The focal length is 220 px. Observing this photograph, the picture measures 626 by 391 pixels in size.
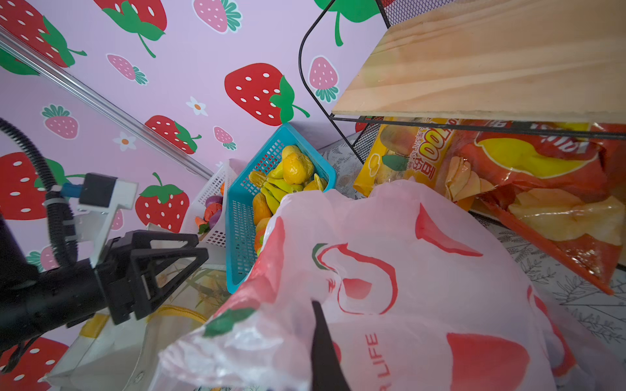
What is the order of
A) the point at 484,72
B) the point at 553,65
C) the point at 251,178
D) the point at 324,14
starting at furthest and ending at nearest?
the point at 251,178 → the point at 324,14 → the point at 484,72 → the point at 553,65

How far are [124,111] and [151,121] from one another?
0.089 meters

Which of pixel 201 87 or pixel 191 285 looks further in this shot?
pixel 201 87

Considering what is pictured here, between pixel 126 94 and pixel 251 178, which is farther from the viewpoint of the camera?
pixel 126 94

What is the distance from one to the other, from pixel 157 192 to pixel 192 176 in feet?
0.453

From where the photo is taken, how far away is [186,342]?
7.8cm

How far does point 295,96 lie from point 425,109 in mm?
401

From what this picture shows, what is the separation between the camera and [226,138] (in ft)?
2.403

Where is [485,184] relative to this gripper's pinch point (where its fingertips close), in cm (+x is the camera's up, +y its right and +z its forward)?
(5.5, 14.4, 8.3)

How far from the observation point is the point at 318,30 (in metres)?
0.414

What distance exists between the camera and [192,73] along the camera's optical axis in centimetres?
56.2

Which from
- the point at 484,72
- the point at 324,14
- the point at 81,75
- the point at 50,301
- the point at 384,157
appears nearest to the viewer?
the point at 484,72

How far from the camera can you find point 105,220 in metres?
0.219

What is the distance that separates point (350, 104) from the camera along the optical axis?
0.288 m

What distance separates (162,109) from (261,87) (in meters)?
0.375

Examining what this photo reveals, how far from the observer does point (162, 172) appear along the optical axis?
2.655 ft

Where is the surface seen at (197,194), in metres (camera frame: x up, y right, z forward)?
(-0.014, -0.429, 0.840)

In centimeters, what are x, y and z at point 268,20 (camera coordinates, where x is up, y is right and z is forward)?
(30.7, -7.9, 42.3)

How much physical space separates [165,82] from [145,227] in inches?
17.61

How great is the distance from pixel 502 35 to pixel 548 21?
2.6 cm

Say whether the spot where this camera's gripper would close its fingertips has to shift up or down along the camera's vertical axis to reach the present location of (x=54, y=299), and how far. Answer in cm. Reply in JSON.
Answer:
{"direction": "down", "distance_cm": 4.4}

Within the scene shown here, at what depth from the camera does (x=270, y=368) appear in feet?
0.214

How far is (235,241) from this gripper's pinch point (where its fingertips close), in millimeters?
405

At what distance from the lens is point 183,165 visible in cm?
86.0

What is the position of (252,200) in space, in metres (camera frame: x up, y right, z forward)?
(-0.027, -0.161, 0.623)

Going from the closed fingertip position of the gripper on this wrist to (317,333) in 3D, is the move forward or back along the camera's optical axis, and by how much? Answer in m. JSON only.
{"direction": "back", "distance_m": 0.021}

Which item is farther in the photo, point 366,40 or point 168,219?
point 168,219
